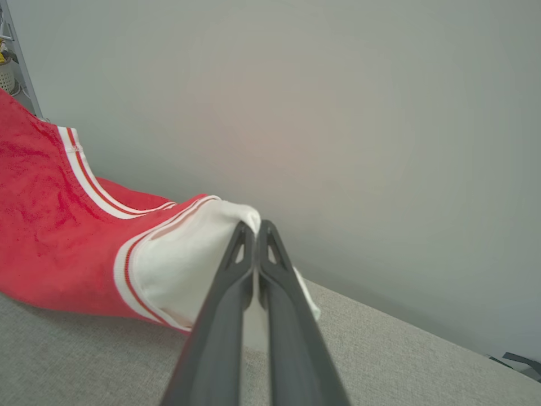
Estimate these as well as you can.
Question: Distance from camera to the spot at pixel (321,68): does it exceed 10 cm? (yes/no)
Answer: Yes

Question: depth check: the spot at pixel (300,87) vs the spot at pixel (313,259), which is farther
Answer: The spot at pixel (313,259)

Question: Report the depth value at the spot at pixel (433,193). [cm] A rough figure will do.
Answer: 39 cm

Question: Where along the depth axis is the spot at pixel (394,199), counting from the camera (cm)? A rough figure will do.
Answer: 41 cm

Question: How far away does the spot at pixel (315,212) sit from the point where this was shot (cm)? A rough figure will do.
Answer: 48 cm

Question: Could you estimate how far the spot at pixel (158,25) is from the camera (cm)? A rough figure will do.
Answer: 40 cm

